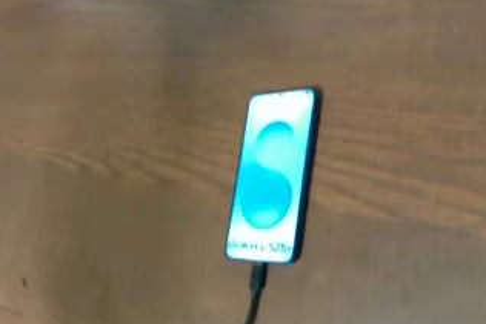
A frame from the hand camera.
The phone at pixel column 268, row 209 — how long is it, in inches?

6.2

